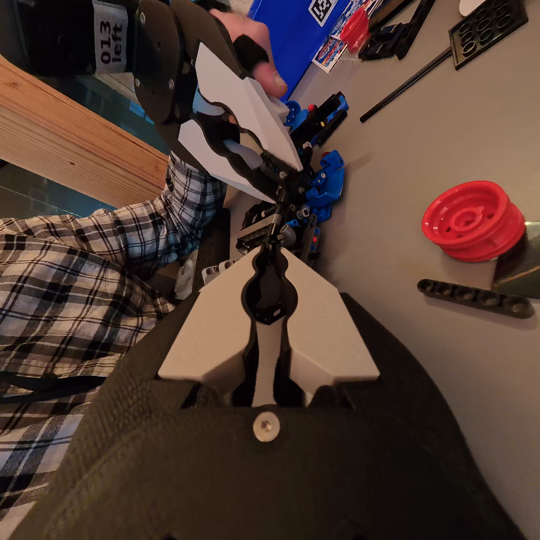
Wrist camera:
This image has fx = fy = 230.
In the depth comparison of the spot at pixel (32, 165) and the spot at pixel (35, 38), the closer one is the spot at pixel (35, 38).
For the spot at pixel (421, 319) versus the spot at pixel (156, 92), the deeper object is the spot at pixel (156, 92).
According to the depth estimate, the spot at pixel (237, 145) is 20.3 centimetres from the camera.
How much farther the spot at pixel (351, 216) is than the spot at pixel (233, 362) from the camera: 11.4 centimetres.
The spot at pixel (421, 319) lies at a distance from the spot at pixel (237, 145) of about 19.5 centimetres.
